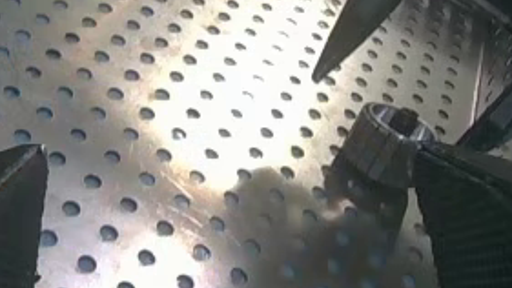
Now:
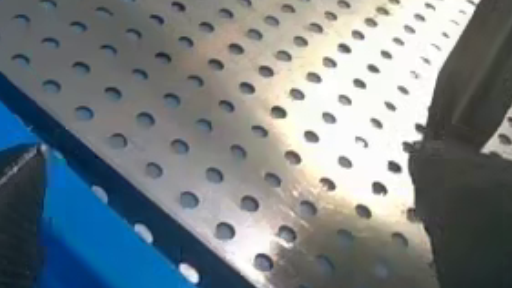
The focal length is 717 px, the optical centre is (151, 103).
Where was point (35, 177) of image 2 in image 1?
on the gripper
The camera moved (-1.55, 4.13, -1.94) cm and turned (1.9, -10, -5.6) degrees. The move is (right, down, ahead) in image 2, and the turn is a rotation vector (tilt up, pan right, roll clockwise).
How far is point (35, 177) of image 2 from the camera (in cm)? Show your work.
In image 1: it moves with the camera, so can't triangulate
Estimated depth ~ 10.4 cm
